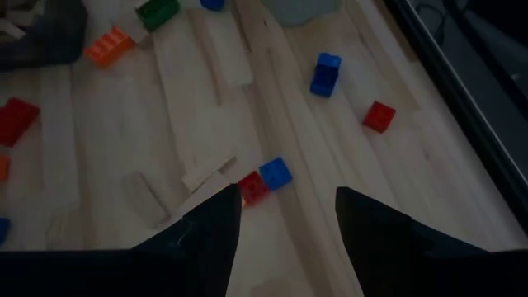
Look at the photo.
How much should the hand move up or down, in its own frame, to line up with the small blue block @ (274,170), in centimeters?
9 cm down

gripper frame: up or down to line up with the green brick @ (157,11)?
Up

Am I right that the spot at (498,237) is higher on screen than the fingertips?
No

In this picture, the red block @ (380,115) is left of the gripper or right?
Right

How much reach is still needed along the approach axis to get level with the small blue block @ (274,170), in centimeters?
21 cm

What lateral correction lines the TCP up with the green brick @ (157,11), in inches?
7 in to the left

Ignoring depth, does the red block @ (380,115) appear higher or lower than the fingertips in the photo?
Higher

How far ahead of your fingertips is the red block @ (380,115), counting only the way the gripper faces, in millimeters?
260 mm

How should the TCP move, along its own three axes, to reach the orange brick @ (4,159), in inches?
15 in to the left, then 3 in down, then 9 in forward

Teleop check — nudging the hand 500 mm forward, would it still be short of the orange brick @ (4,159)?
No

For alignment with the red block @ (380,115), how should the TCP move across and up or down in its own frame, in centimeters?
14 cm to the right, then 3 cm down

